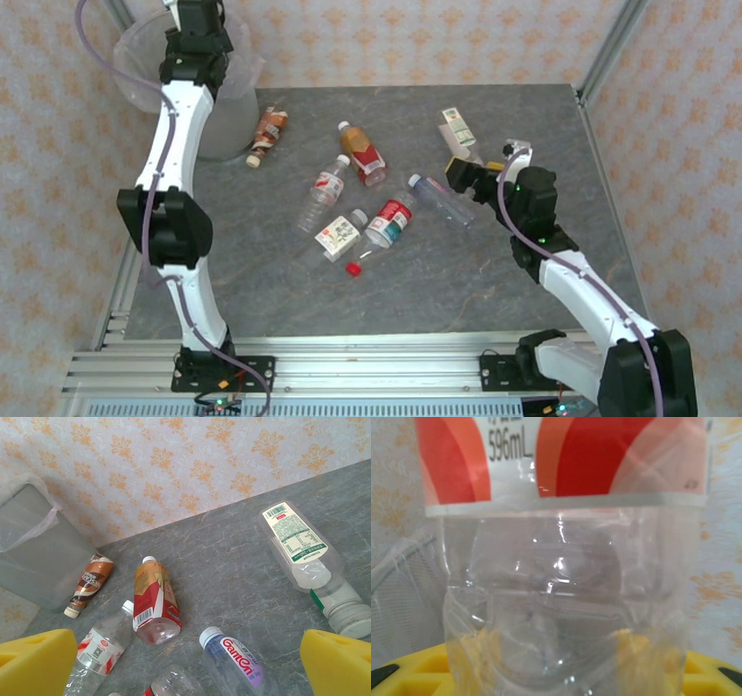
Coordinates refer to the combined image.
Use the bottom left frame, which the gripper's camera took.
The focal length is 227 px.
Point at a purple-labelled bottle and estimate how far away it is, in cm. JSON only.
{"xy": [237, 664], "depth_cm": 23.5}
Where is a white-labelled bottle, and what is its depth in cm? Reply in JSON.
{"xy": [292, 536], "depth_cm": 29.2}
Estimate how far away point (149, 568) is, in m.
0.419
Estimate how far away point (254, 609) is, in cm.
32.5
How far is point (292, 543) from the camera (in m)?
0.286
